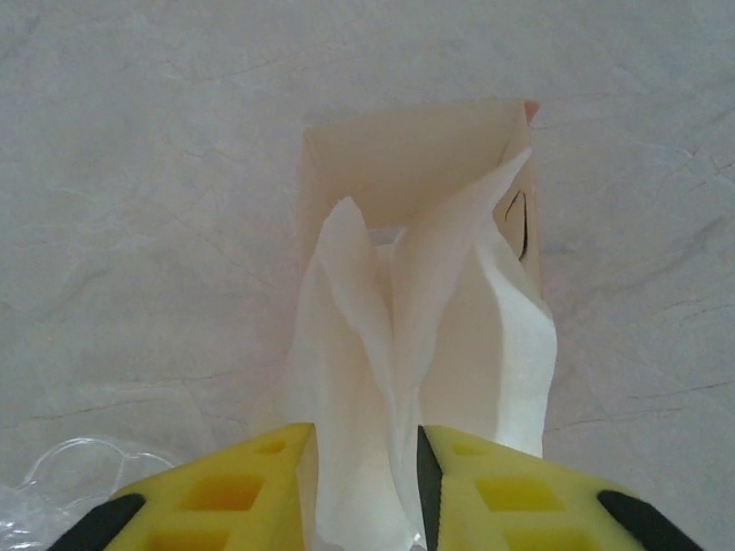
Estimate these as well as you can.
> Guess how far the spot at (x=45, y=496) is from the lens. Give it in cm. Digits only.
19.5
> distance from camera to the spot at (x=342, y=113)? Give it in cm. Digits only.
21.8
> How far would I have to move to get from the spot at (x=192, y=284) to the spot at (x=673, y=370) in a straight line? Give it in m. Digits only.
0.215
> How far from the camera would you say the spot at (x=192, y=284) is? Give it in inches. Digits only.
8.2
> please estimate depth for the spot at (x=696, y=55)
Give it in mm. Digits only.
214
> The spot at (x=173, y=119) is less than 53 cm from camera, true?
Yes
